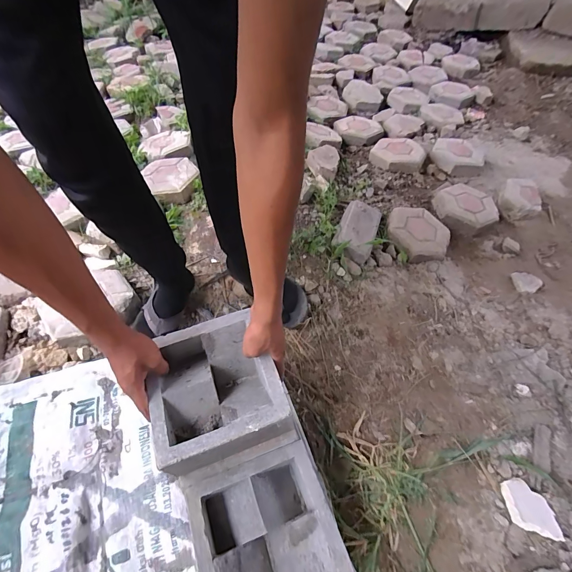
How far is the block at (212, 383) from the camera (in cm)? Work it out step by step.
Edge pixels: (150, 434), (285, 385)
Real size: about 23.2 cm
Size in the image = sqrt((285 - 150)^2 + (434 - 385)^2) = 144 px
Focal length: about 320 px
Depth = focal length * real size / size in the image = 320 * 23.2 / 144 = 51.6 cm
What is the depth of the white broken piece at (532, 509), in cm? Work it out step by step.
Edge pixels: (514, 477), (557, 541)
Real size: about 14.2 cm
Size in the image = sqrt((557 - 514)^2 + (541 - 477)^2) = 77 px
Depth = focal length * real size / size in the image = 320 * 14.2 / 77 = 59.0 cm
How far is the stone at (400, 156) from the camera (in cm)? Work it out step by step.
Edge pixels: (370, 151), (426, 158)
Real size: about 22.6 cm
Size in the image = sqrt((426 - 370)^2 + (158 - 151)^2) = 56 px
Depth = focal length * real size / size in the image = 320 * 22.6 / 56 = 129.1 cm
